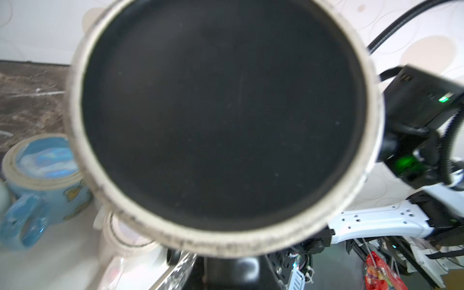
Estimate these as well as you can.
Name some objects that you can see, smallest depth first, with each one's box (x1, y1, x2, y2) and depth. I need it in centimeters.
white ceramic mug: [98, 212, 166, 290], 19.6 cm
red plastic bag: [364, 252, 408, 290], 54.0 cm

